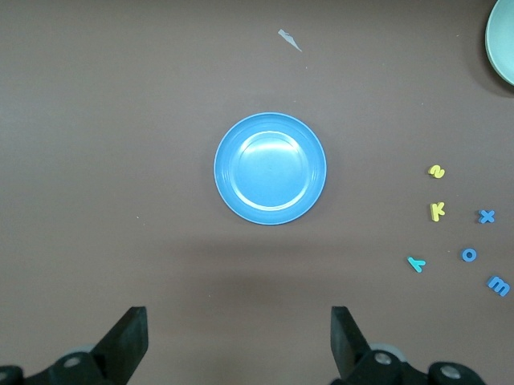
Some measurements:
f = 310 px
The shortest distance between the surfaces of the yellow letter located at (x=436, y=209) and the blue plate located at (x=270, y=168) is 20.2 centimeters.
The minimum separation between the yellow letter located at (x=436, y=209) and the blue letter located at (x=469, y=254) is 7.4 centimeters.
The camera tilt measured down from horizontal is 86 degrees.
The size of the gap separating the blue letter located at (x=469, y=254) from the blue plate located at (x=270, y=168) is 28.7 centimeters.
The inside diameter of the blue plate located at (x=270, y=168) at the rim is 18.3 centimeters.
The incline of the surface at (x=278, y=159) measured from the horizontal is 1 degree.
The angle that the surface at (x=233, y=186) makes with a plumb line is 70 degrees.
